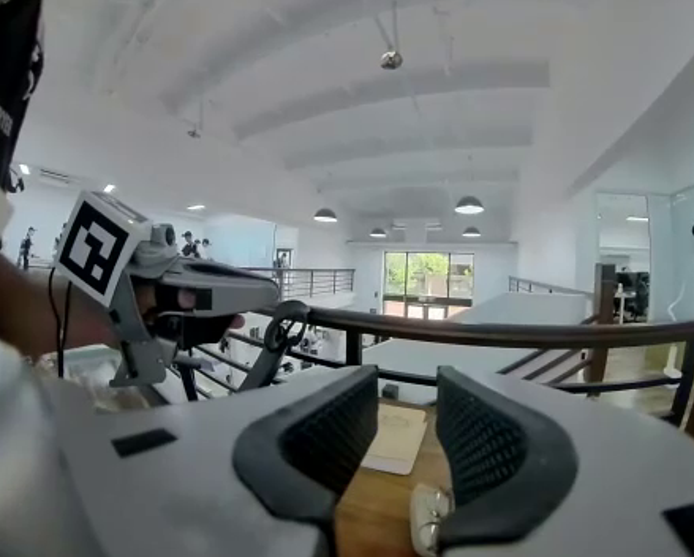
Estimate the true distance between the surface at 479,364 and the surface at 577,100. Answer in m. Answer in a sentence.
The vector from the surface at 479,364 to the surface at 577,100 has a length of 2.69 m.
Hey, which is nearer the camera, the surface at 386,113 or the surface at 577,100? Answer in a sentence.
Comparing how far the surface at 386,113 and the surface at 577,100 are from the camera, the nearer is the surface at 577,100.
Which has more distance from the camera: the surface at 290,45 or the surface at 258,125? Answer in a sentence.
Between the surface at 258,125 and the surface at 290,45, the one lying at greater depth is the surface at 258,125.
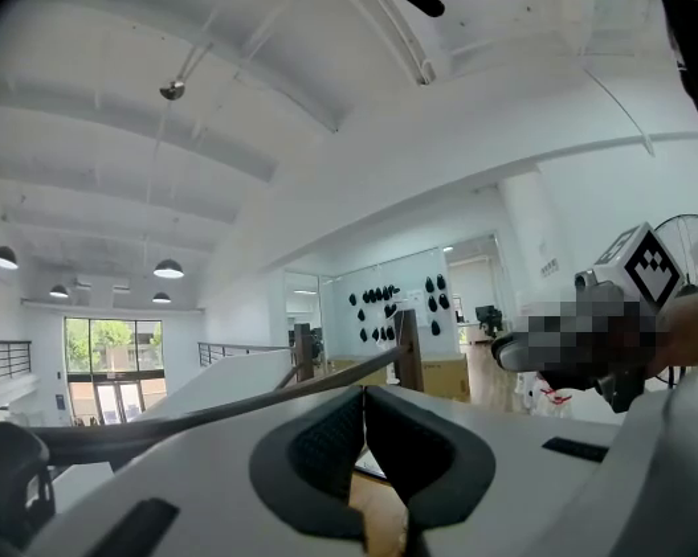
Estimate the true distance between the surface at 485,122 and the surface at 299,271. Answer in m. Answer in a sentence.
The vector from the surface at 485,122 to the surface at 299,271 has a length of 3.61 m.
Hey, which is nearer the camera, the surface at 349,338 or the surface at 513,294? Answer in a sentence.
Comparing how far the surface at 349,338 and the surface at 513,294 are from the camera, the nearer is the surface at 513,294.
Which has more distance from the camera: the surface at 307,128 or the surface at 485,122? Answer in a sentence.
Between the surface at 485,122 and the surface at 307,128, the one lying at greater depth is the surface at 307,128.
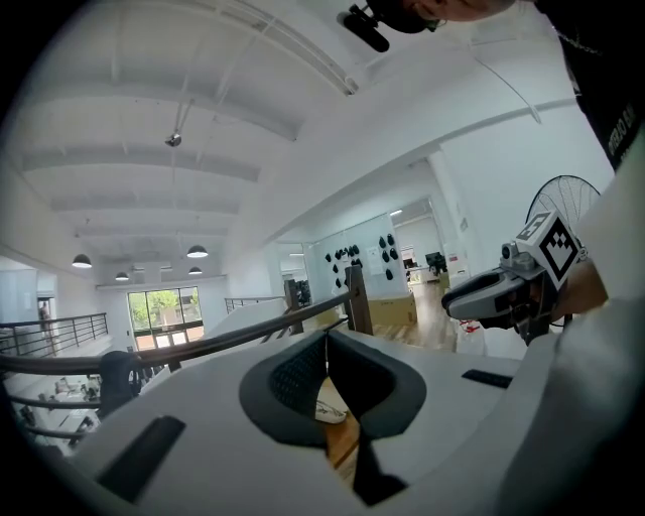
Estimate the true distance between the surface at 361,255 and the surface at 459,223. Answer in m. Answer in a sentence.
The vector from the surface at 361,255 to the surface at 459,223 has a length of 2.25 m.
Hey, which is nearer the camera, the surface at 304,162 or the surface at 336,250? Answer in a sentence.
Comparing how far the surface at 304,162 and the surface at 336,250 are from the camera, the nearer is the surface at 304,162.
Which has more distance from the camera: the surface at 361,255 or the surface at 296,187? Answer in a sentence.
Between the surface at 296,187 and the surface at 361,255, the one lying at greater depth is the surface at 361,255.
